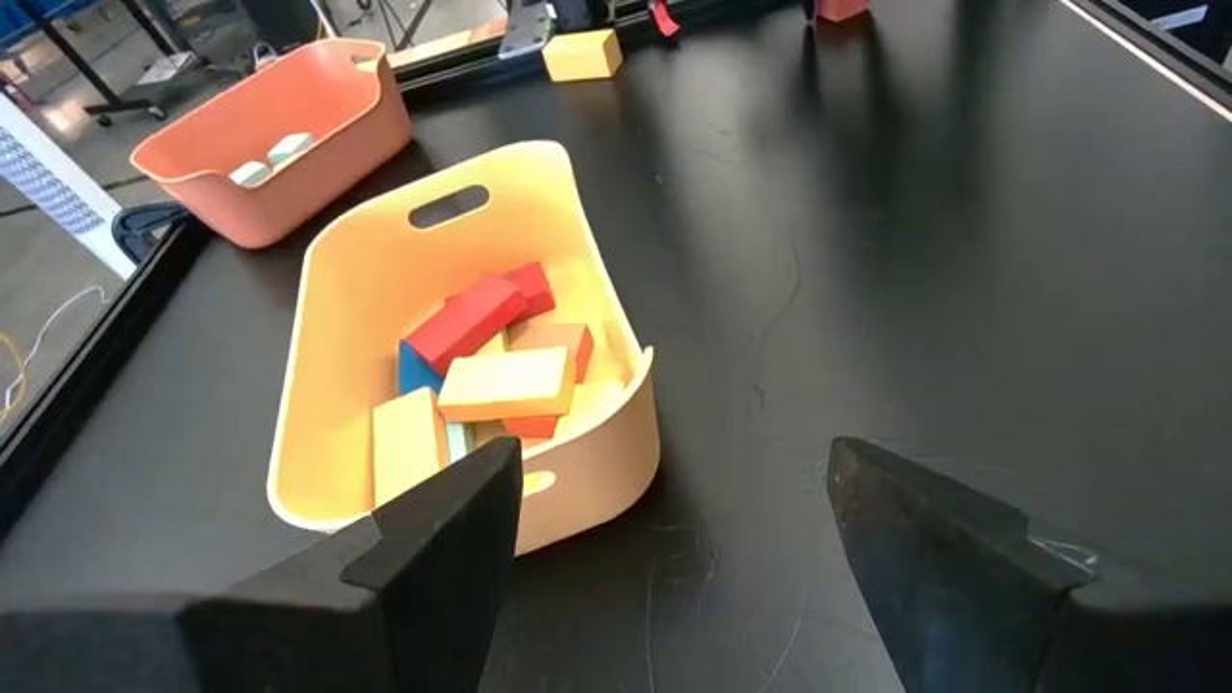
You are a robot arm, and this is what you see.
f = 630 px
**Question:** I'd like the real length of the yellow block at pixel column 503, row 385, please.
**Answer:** about 2.4 inches

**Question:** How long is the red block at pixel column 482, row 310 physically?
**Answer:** about 2.4 inches

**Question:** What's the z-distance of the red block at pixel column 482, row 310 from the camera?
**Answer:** about 13.0 inches

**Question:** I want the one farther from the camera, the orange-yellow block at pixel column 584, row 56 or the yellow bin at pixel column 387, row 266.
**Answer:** the orange-yellow block

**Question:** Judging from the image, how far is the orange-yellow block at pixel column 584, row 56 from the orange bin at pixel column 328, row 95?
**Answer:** about 10.7 inches

